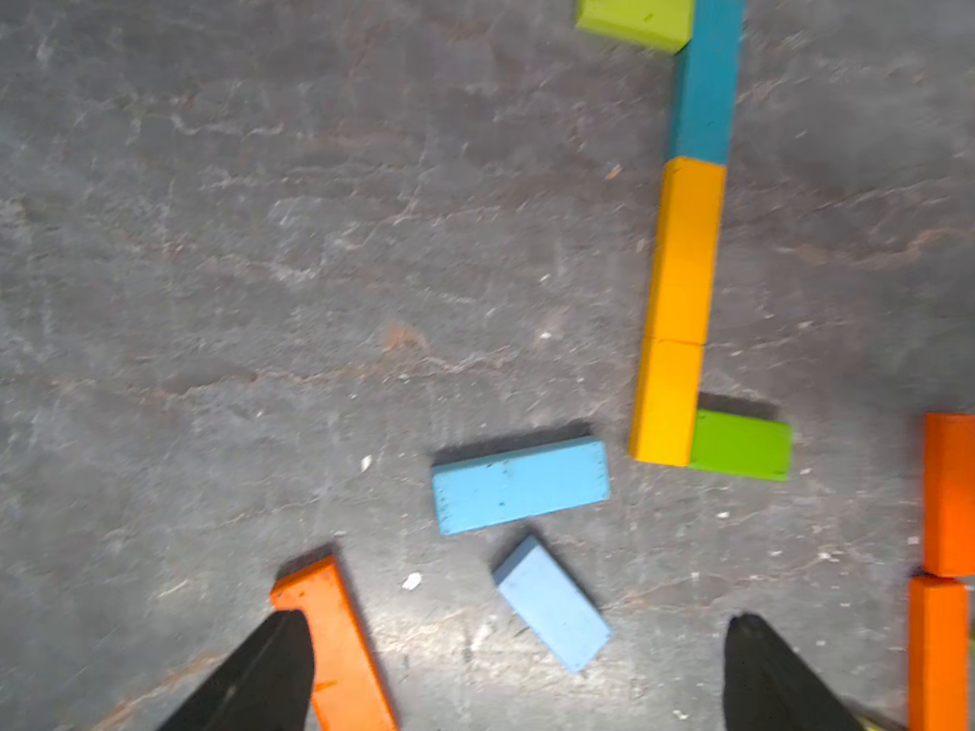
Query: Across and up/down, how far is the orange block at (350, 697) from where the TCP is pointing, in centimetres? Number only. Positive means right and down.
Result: [-7.3, 16.7]
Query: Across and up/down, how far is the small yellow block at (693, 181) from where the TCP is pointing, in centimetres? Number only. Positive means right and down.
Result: [9.6, -1.7]
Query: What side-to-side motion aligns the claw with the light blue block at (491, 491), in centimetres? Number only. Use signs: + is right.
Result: -1.0
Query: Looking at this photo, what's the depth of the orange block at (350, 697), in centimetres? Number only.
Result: 25.4
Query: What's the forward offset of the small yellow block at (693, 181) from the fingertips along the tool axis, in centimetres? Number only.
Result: 23.7
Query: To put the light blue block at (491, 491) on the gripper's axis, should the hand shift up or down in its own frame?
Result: down
